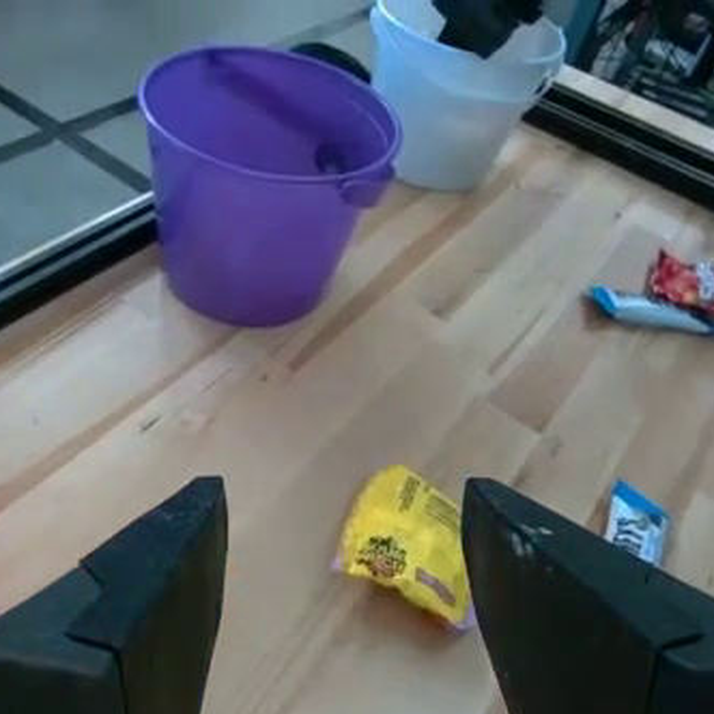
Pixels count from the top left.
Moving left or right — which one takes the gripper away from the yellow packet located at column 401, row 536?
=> Left
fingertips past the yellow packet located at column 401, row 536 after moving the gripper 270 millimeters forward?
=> Yes
